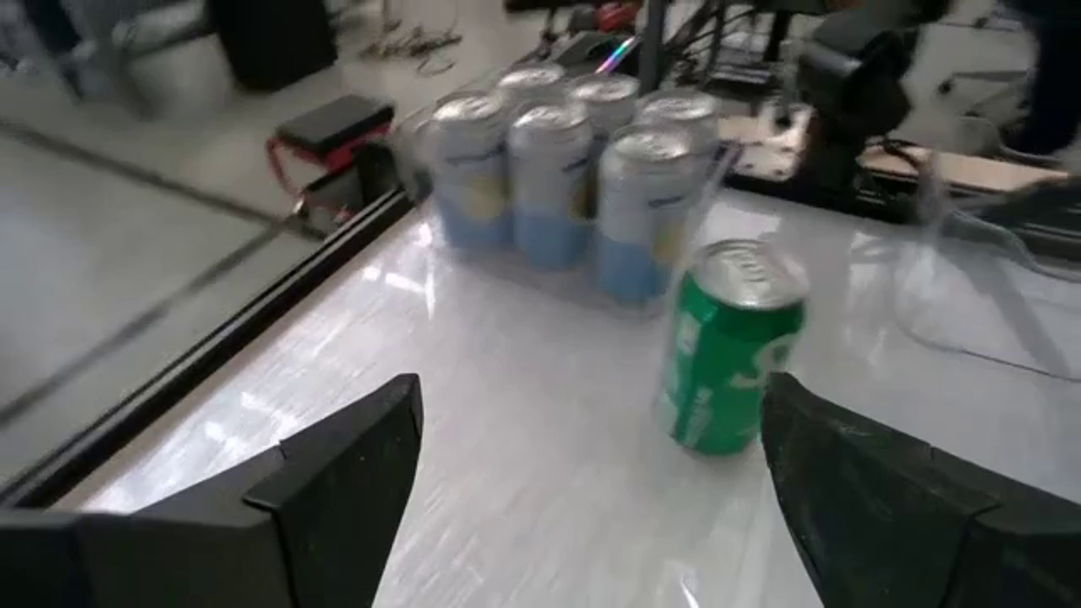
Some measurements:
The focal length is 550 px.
To put the silver-topped can located at (467,125) on the opposite side of the green can located at (740,309) in the camera's view, should it be moved right or left?
a) left
b) right
Answer: b
If the robot turns its camera a little to the left, does the green can located at (740,309) move toward the middle of the view?
a) no
b) yes
Answer: a
Suppose scene points in front of the lens get negative z values. Which object's z is the maximum of the two, the silver-topped can located at (467,125) or the green can located at (740,309)?
a) the green can
b) the silver-topped can
Answer: a
Viewing this photo on a small screen that starts at the top and scrolls down, which of the silver-topped can located at (467,125) or the green can located at (740,309) comes into view last?
a) the silver-topped can
b) the green can
Answer: b
